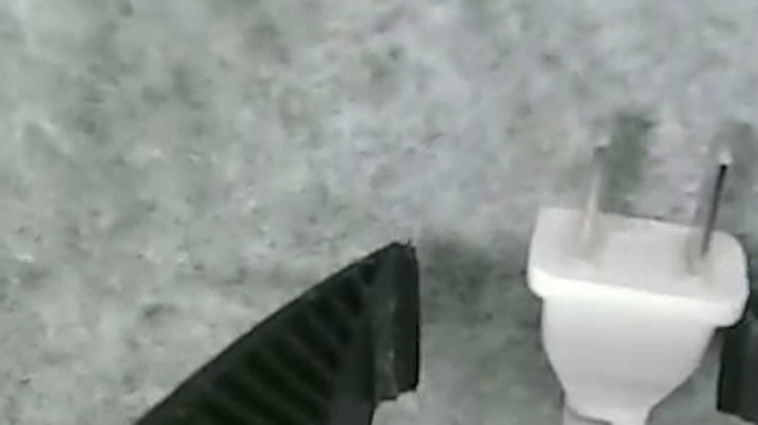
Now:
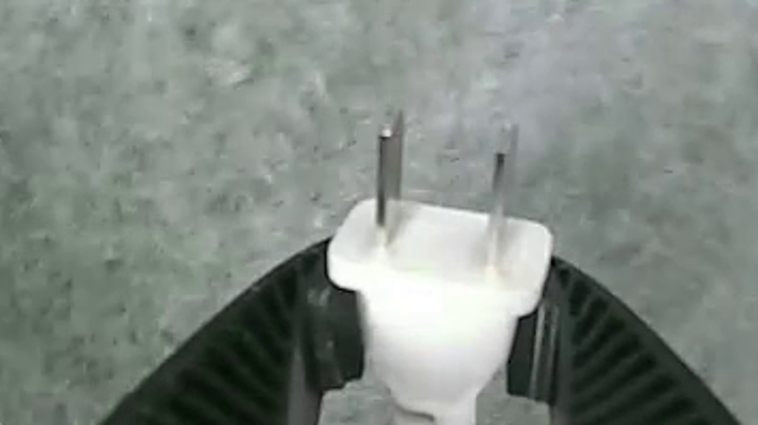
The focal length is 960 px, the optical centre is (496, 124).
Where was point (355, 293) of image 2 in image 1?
moved
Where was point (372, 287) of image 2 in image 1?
moved
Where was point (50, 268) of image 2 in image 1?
out of view
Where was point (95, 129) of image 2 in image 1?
out of view
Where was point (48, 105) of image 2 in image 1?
out of view
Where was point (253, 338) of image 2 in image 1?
on the gripper
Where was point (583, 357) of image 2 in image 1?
on the gripper
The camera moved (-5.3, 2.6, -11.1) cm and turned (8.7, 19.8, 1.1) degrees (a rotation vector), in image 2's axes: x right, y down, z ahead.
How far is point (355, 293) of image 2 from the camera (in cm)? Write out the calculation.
Same point in image 1: it moved, so can't triangulate
Depth ≈ 11.4 cm
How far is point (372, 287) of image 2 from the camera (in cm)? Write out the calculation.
Same point in image 1: it moved, so can't triangulate
Depth ≈ 11.3 cm
